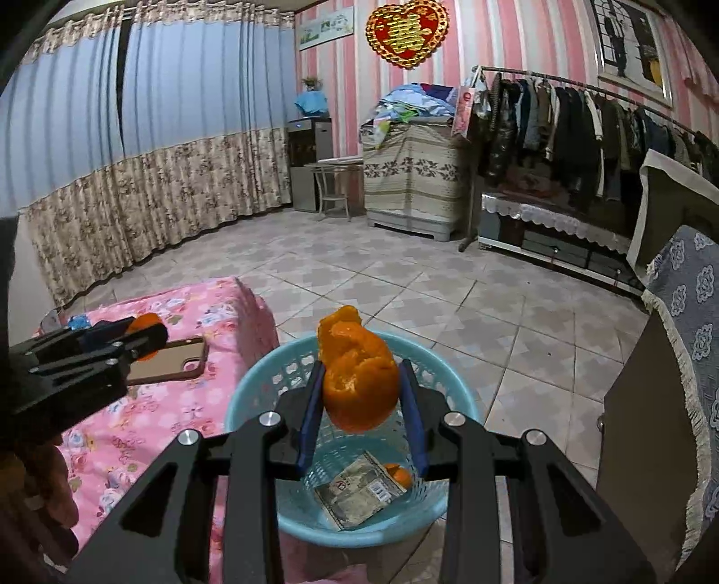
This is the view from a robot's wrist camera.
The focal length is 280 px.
Of the flat crumpled wrapper and the larger peel, the narrower object in reality is the larger peel.
The way the flat crumpled wrapper must go, vertically in the frame, to land at the round turquoise plastic basket at pixel (x=251, y=395) is up.
With respect to the larger peel, the round turquoise plastic basket at pixel (x=251, y=395) is positioned to the left in the frame.
The flat crumpled wrapper sits, compared with the round turquoise plastic basket at pixel (x=251, y=395), to the right in the photo.
The vertical direction in the picture that takes the flat crumpled wrapper to the larger peel is up.
the flat crumpled wrapper is the destination; in depth from the camera, the larger peel goes farther
toward the larger peel, the camera-relative depth direction for the round turquoise plastic basket at pixel (x=251, y=395): closer
